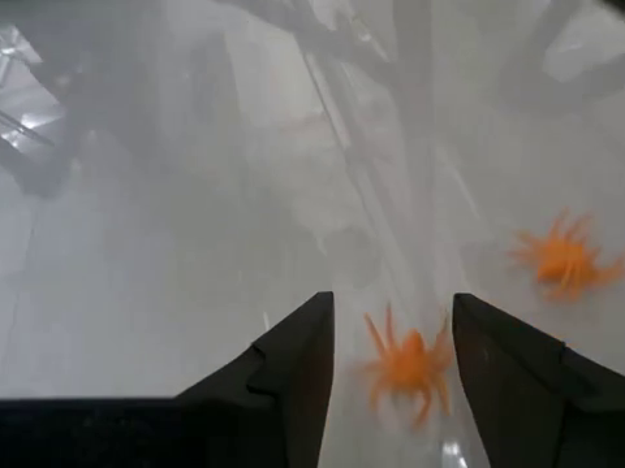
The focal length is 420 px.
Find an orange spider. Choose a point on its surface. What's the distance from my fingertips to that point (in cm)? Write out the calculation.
Where the fingertips would meet: pixel (395, 311), depth ≈ 11.0 cm
Orange spider: pixel (409, 368), depth ≈ 11.7 cm
Forward = object depth - fingertip depth = 11.7 - 11.0 = 0.7 cm
Right of the fingertips ≈ 0.5 cm
Down from the fingertips ≈ 1.7 cm
Total distance = √(forward² + right² + down²) = √(0.7² + 0.5² + 1.7²) = 1.9 cm
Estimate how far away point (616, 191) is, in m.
0.142
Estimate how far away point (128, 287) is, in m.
0.147
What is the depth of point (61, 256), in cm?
16.0
